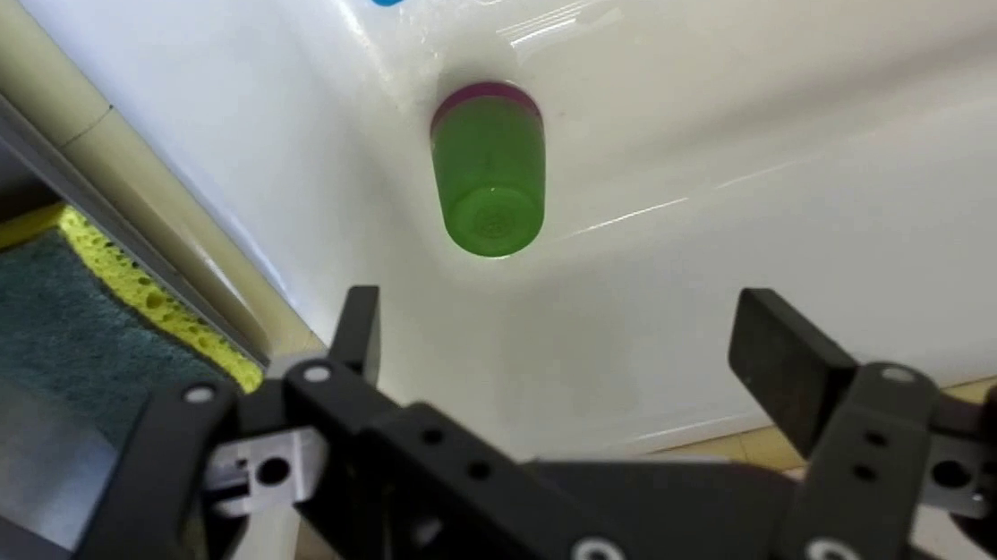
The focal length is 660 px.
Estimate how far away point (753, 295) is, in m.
0.152
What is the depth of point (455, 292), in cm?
49.8
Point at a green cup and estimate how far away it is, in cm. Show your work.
Location: (485, 120)
Opposite edges: (485, 82), (492, 256)
Apparent size = √((492 − 485)² + (256 − 82)²) = 174 px
Actual size ≈ 11.1 cm
Distance from the camera = focal length × actual size / apparent size = 660 × 11.1 / 174 = 42.1 cm
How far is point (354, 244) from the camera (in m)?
0.391
